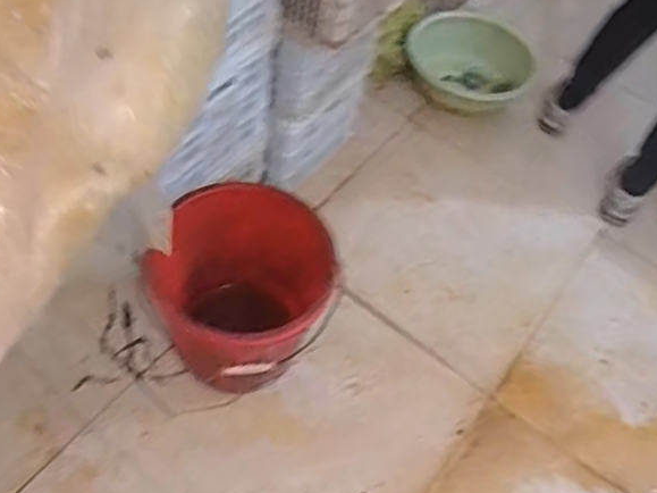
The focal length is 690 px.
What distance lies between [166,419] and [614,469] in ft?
3.160

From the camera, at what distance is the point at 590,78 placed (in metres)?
2.041

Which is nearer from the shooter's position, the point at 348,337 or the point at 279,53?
the point at 279,53

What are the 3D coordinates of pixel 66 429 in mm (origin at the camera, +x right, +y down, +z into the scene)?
(-544, 380, 1417)

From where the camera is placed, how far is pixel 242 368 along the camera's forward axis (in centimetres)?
130.7

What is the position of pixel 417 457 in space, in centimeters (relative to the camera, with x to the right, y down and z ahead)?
(18.3, 43.8, 147.0)

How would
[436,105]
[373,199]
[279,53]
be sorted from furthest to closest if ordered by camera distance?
[436,105]
[373,199]
[279,53]

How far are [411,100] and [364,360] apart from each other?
36.60 inches

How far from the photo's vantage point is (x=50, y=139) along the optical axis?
1.082 ft

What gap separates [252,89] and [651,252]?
1.243 metres

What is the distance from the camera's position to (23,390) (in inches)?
56.60

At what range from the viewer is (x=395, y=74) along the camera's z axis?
2154 millimetres

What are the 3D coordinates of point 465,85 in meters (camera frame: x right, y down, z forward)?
(0.437, -0.513, 2.199)

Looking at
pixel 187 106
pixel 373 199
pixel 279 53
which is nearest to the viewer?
pixel 187 106

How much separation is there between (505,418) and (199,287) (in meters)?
0.745

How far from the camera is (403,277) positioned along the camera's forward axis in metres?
1.768

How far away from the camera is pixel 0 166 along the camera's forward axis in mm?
327

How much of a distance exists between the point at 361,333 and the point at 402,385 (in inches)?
6.10

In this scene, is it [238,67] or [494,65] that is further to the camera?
[494,65]

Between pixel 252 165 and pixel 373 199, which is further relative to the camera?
pixel 373 199

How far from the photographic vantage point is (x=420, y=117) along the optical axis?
216.0cm

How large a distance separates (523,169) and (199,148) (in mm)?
1205

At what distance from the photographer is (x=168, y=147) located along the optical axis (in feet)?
1.277
